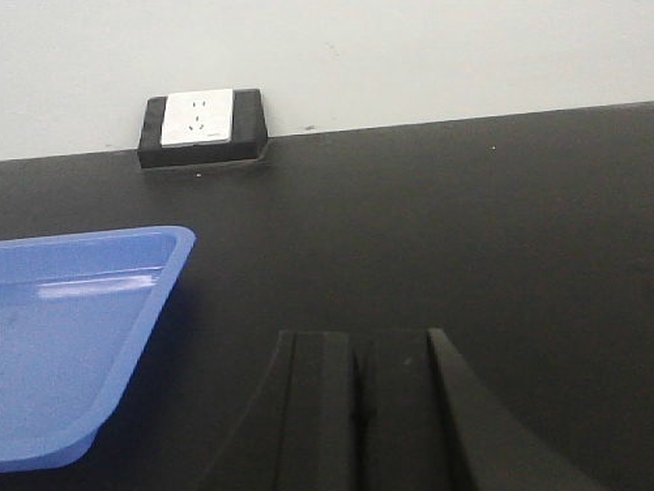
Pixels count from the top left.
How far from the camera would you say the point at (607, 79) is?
About 80.7 centimeters.

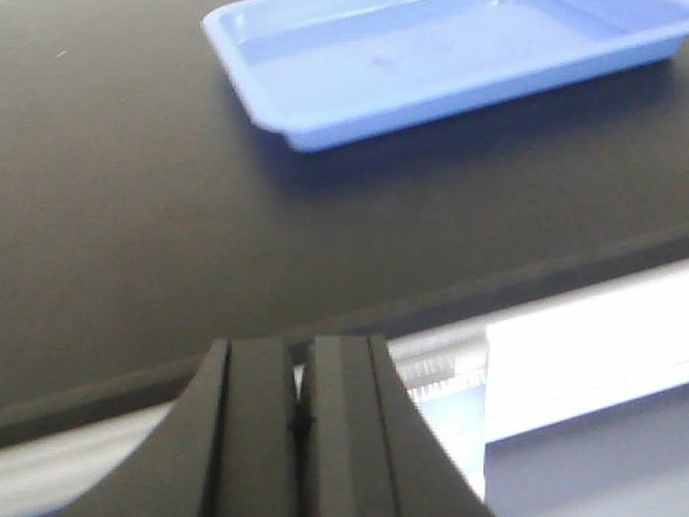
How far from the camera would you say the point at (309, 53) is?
About 54.3 centimeters.

